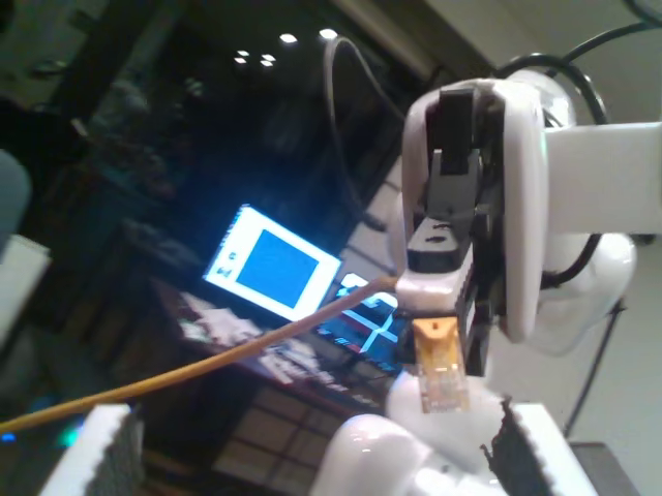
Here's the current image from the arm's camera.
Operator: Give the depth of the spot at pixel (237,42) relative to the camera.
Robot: ~2.88 m
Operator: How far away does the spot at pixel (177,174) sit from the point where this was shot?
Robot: ~2.84 m
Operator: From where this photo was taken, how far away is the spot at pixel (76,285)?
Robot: ~2.65 m
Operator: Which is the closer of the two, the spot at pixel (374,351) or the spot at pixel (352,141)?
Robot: the spot at pixel (374,351)
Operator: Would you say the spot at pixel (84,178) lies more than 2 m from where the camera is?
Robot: yes
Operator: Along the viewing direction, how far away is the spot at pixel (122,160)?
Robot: ~2.76 m
